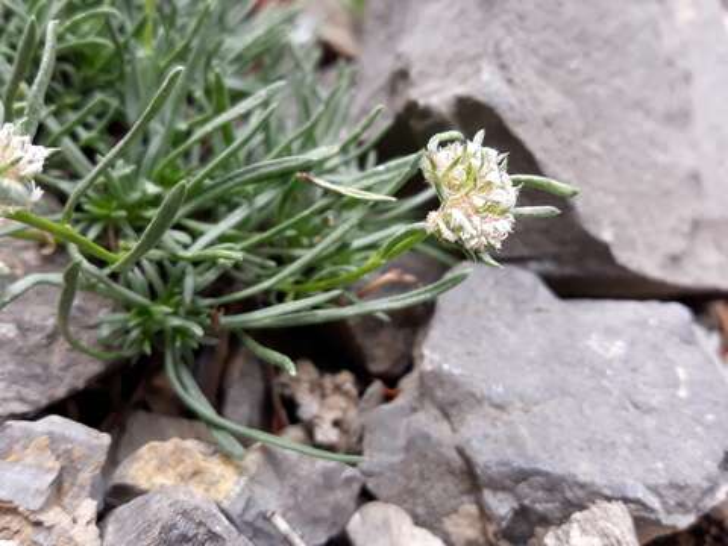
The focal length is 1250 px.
The image puts the angular rock at (175,470) at a depth of 7 inches.
When the flower cluster at (470,193) and pixel (640,370) are compared by camera distance, the farther is pixel (640,370).
The distance from the narrow gray-green leaf at (123,141) to the flower cluster at (470,193) is 2 inches.
Between the green flower stem at (64,234) and pixel (235,395), the more distant from the lens is pixel (235,395).
